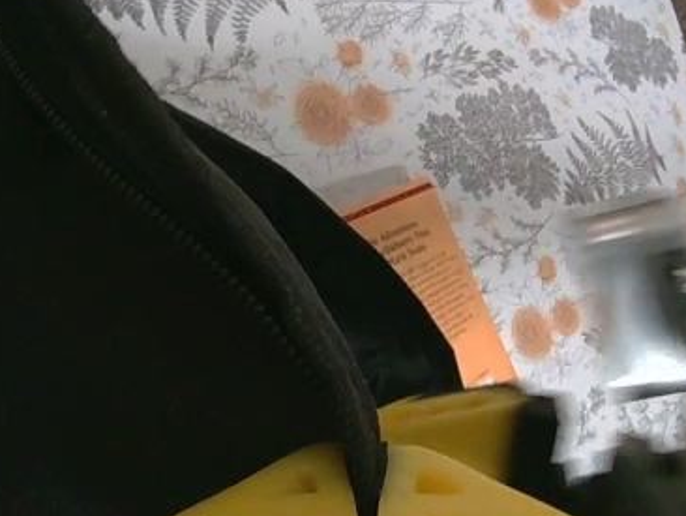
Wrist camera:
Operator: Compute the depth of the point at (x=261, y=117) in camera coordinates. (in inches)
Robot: Its depth is about 18.0 in.
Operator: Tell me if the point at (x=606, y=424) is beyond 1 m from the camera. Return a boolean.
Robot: False
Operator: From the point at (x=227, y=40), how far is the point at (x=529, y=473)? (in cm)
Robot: Roughly 33.9 cm.
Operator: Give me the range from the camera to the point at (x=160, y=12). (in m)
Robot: Roughly 0.435 m from the viewpoint.
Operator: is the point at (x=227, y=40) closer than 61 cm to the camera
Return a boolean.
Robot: True
